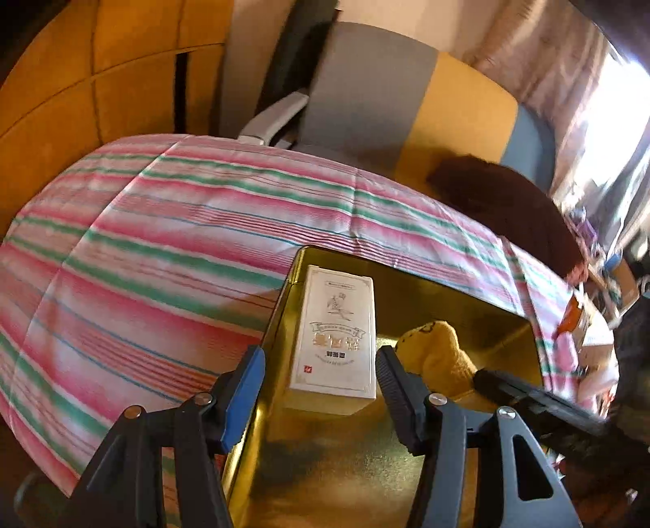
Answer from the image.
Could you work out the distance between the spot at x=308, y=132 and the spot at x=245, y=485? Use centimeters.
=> 93.7 cm
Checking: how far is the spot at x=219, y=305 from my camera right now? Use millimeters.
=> 201 mm
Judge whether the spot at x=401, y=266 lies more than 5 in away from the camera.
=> yes
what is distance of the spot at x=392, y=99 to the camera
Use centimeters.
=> 64.8 cm
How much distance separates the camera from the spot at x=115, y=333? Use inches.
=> 6.2 in
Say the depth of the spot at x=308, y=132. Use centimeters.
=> 77.4 cm
